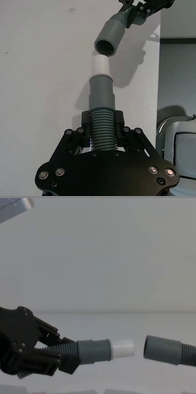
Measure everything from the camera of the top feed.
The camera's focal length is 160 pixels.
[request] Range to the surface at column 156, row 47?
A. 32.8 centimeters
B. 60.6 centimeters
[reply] A. 32.8 centimeters
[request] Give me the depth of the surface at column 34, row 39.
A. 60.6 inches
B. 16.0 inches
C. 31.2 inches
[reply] B. 16.0 inches
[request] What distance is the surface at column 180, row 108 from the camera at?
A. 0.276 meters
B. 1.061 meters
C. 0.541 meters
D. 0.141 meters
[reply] B. 1.061 meters
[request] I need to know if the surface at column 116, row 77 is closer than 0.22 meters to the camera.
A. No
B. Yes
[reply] A. No
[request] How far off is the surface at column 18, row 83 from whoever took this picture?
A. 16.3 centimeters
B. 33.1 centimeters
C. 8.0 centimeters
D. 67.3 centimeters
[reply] B. 33.1 centimeters
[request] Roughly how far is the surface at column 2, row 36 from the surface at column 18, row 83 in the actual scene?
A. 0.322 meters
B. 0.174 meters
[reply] B. 0.174 meters
